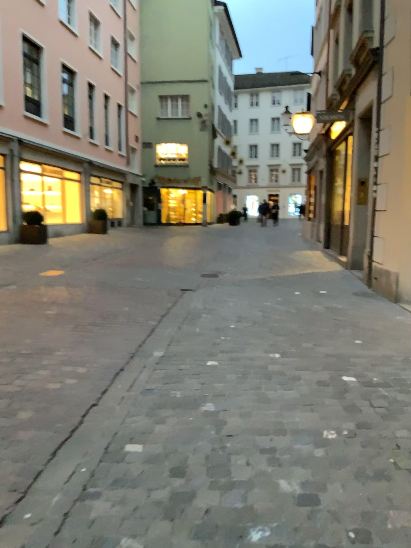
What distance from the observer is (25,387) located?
309cm

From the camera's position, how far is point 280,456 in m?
2.28

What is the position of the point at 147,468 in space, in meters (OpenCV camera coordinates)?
(-0.27, 0.96, 2.19)

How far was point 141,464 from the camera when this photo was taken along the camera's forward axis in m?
2.22

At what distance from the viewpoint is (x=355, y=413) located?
2729mm

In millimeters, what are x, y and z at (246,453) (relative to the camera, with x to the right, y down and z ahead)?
(210, 940, 2303)

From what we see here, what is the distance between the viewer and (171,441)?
244 centimetres

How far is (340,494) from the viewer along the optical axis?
6.41 feet

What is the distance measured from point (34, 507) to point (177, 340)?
2.38 metres

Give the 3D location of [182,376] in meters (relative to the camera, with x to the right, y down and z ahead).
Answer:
(-0.17, 0.80, 3.35)

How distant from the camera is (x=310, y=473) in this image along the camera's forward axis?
2.12 metres

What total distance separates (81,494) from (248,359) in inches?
76.5

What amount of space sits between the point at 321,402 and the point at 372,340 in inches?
57.9

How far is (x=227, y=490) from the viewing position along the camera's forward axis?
200cm

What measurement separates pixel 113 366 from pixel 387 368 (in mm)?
2091

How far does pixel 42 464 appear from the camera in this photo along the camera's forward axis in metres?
2.22
